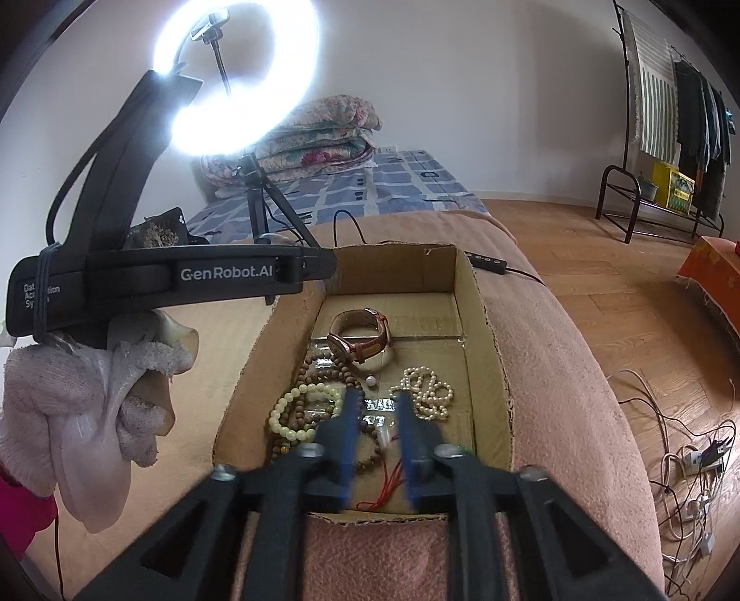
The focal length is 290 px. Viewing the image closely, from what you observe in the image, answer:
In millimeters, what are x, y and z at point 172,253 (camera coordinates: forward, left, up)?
(72, 63, 21)

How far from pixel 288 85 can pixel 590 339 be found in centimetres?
88.2

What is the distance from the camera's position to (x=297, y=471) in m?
0.06

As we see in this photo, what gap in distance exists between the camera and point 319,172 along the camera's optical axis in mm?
1000

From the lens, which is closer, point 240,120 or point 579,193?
point 240,120

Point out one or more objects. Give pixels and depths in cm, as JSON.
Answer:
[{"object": "box", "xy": [477, 324], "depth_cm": 22.2}]

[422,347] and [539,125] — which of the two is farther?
[539,125]

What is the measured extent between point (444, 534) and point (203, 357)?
30.9cm

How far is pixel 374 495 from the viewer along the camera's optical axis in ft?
0.55

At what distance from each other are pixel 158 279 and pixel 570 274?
1159mm

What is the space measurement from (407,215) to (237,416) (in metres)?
0.47

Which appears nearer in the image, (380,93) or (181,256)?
(181,256)

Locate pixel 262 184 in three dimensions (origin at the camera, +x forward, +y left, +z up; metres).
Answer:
(0.327, 0.145, 0.183)

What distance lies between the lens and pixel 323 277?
0.16 meters

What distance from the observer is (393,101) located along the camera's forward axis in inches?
45.59

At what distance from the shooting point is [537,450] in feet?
0.58

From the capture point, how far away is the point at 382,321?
26.3cm

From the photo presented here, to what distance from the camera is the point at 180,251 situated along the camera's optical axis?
74 millimetres
